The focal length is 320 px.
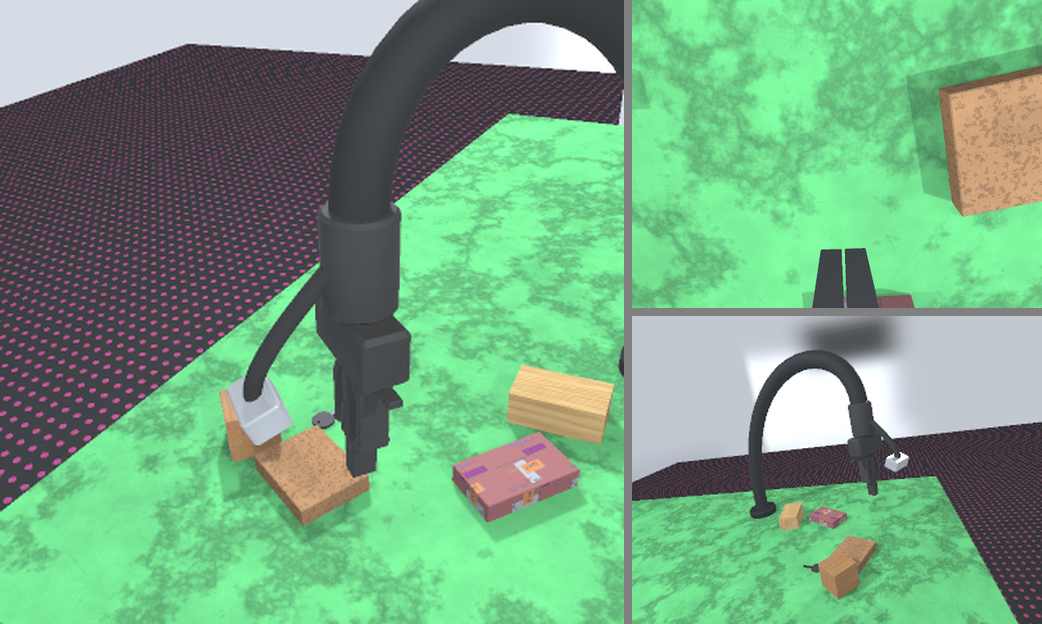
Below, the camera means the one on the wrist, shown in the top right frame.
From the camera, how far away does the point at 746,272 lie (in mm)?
236

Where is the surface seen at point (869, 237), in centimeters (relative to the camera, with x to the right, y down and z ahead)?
(2.3, 5.8, 22.6)

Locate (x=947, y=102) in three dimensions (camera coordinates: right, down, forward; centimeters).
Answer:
(6.1, -2.9, 17.8)

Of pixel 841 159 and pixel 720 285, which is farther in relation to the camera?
pixel 720 285

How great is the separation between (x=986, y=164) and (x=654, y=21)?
20.4 centimetres

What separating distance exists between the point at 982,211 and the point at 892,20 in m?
0.125

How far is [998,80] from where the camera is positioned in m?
0.175

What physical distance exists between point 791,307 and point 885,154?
0.142 m

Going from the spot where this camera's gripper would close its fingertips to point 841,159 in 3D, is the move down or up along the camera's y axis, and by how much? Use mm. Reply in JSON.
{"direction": "up", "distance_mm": 35}

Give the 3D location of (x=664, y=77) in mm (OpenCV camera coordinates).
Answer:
(-101, -45, 188)

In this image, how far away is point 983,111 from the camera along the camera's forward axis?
0.572 ft

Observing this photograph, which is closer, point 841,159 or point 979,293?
point 841,159

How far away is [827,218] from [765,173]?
0.053m

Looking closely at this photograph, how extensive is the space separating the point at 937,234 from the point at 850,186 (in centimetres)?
7.2

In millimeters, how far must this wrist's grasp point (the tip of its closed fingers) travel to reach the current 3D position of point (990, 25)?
158

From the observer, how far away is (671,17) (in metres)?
0.176

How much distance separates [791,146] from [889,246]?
0.100 metres

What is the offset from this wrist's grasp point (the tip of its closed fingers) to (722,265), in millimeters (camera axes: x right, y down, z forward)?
(-86, 44, 134)

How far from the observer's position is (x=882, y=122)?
19.7cm

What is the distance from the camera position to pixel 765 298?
24.5cm

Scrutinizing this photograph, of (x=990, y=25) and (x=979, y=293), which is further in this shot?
(x=979, y=293)

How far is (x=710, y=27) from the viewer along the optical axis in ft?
0.585

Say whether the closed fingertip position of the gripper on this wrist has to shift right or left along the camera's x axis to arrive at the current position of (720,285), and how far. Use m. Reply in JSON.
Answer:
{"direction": "left", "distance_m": 0.090}

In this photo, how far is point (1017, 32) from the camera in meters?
0.180

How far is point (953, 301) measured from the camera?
0.246 m
